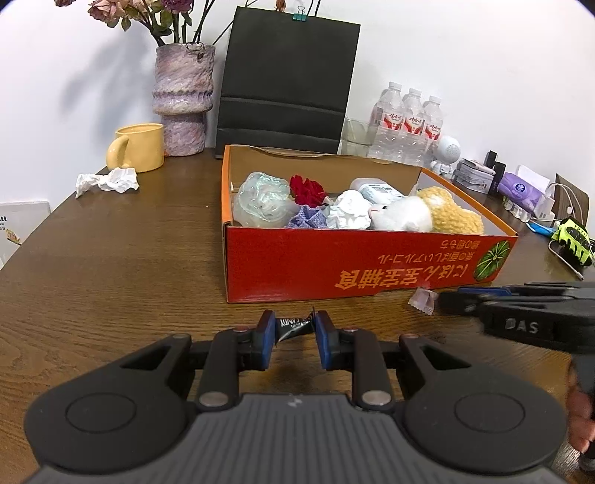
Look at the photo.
further back: the spot at pixel (x=306, y=305) or the spot at pixel (x=416, y=62): the spot at pixel (x=416, y=62)
3D distance between the spot at pixel (x=306, y=305) and the spot at pixel (x=158, y=83): 50.6 cm
the spot at pixel (x=142, y=155) distance from lens: 41.6 cm
depth to the spot at pixel (x=364, y=220): 29.3 cm
the spot at pixel (x=158, y=83) distance to camera: 42.7 cm
the spot at pixel (x=374, y=264) observed depth: 21.7 cm
line length the spot at pixel (x=364, y=220) to the spot at pixel (x=150, y=88): 59.1 cm
depth at the spot at pixel (x=150, y=88): 51.5 cm
